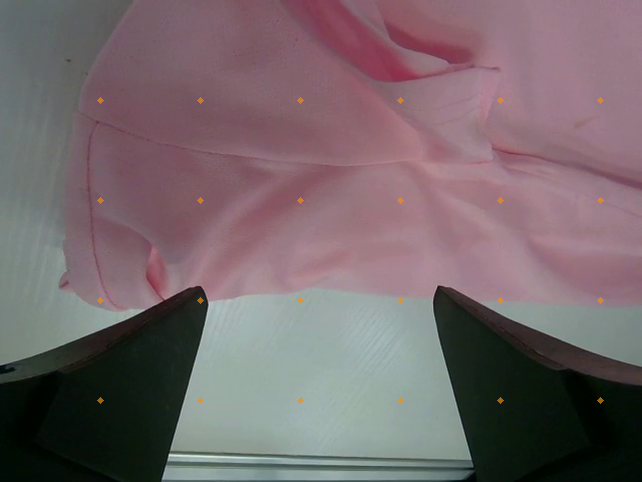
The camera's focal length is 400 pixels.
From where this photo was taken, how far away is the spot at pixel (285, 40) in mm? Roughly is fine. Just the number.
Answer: 153
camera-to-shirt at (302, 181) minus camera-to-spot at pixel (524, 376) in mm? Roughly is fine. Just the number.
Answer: 103
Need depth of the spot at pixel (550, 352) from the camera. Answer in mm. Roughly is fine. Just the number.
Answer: 83
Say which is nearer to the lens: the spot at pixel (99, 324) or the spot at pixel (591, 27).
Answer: spot at pixel (591, 27)
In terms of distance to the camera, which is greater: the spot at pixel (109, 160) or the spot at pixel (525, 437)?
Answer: spot at pixel (109, 160)
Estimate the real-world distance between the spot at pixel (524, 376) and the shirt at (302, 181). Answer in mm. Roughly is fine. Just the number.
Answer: 130
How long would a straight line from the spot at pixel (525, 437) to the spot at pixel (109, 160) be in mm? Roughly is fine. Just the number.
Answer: 162
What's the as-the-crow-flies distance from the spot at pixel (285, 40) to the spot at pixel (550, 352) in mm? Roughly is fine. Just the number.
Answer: 140
